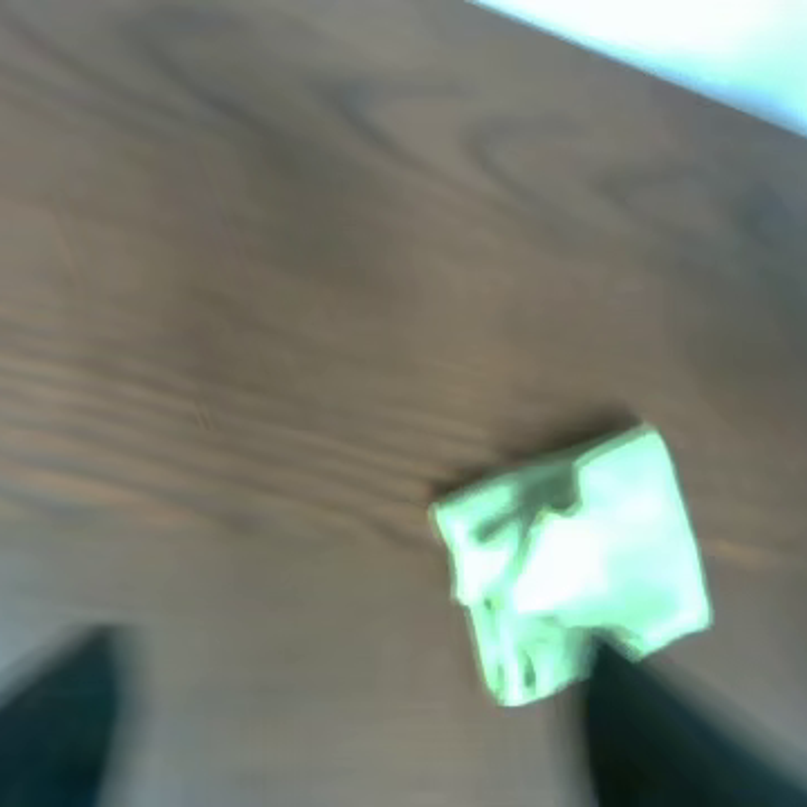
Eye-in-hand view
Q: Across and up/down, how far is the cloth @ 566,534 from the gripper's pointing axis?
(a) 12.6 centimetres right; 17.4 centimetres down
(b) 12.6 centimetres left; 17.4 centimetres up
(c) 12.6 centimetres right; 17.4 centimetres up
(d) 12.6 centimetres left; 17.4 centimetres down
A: a
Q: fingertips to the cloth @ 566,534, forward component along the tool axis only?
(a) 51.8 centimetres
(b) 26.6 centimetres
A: b
